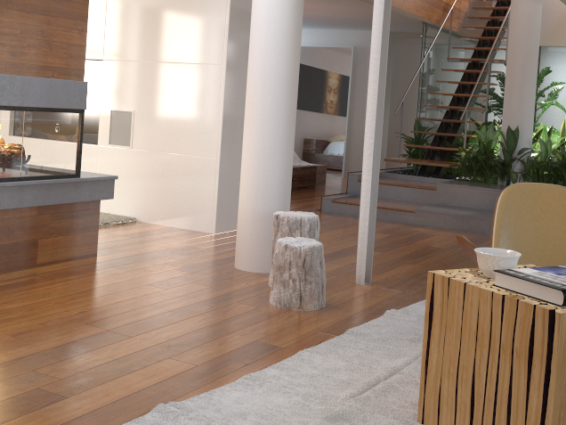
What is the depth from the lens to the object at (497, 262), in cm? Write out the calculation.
Opposite edges: (475, 252), (521, 255)
Actual span across the line of sight ≈ 15.3 cm
Apparent span = √((521 − 475)² + (255 − 252)²) = 46 px
Focal length ≈ 790 px
Depth = focal length × actual span / apparent span = 790 × 15.3 / 46 = 262.8 cm
